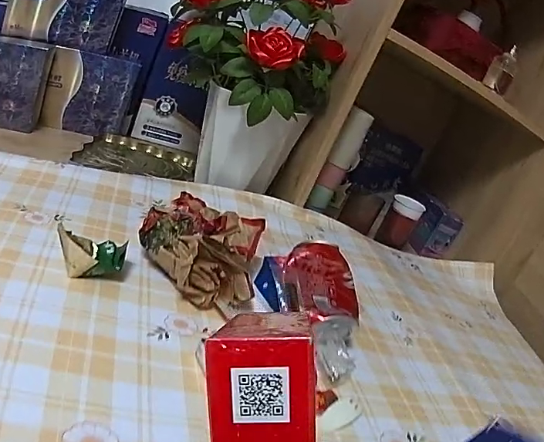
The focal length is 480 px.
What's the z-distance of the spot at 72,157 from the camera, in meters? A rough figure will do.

Looks like 0.73 m.

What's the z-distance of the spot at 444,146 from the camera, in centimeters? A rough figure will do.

It's roughly 113 cm from the lens.

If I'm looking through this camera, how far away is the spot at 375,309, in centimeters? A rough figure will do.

Approximately 62 cm.

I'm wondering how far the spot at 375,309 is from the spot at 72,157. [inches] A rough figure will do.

Estimated: 21 in.

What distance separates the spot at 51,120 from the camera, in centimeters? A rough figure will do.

85 cm or so.

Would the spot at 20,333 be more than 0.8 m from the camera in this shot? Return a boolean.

False

